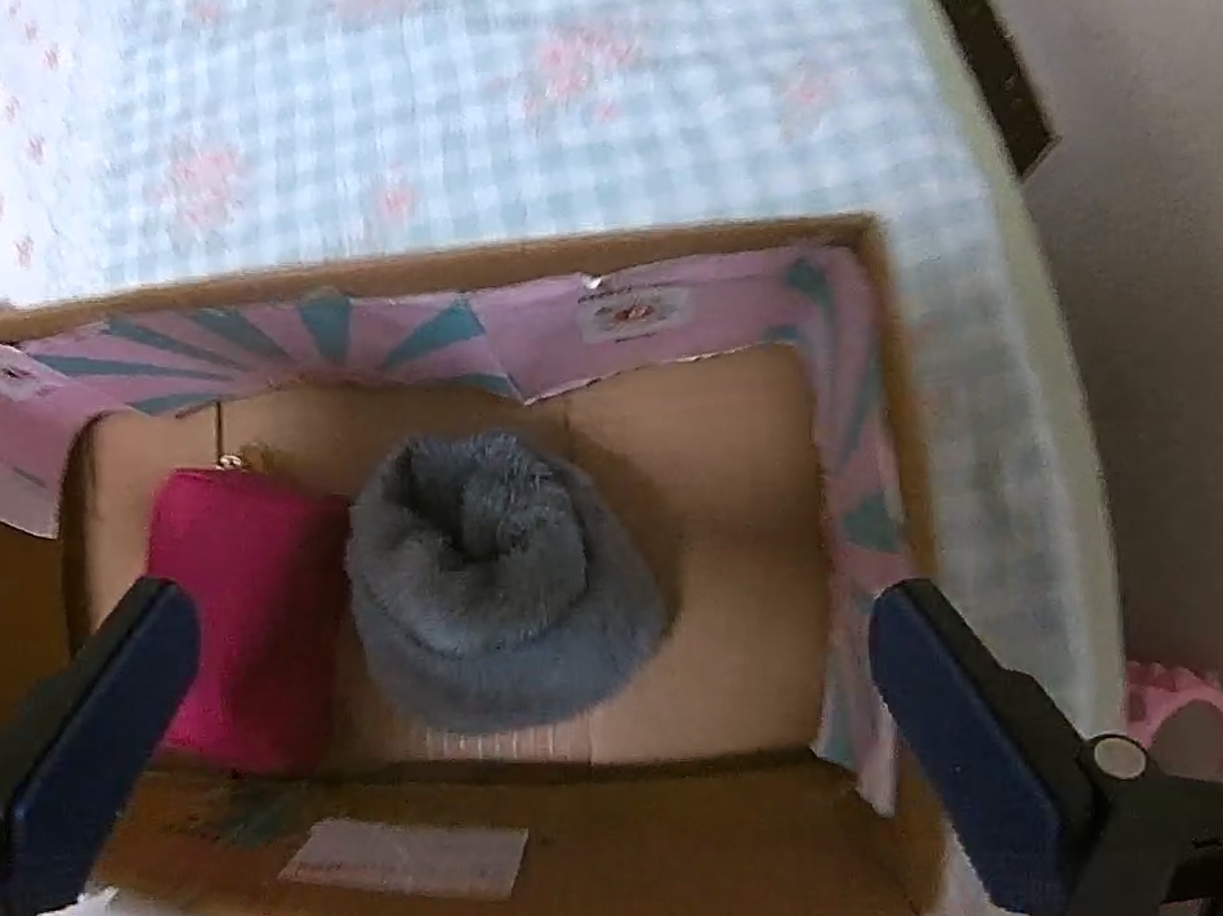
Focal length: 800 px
[INFO] the fuzzy grey-blue sock roll at pixel (x=504, y=590) width: 0.076 m
[INFO] the magenta pouch at pixel (x=253, y=616) → the cardboard box at pixel (x=530, y=893) length: 0.116 m
[INFO] distance camera to the fuzzy grey-blue sock roll at pixel (x=504, y=590): 0.183 m
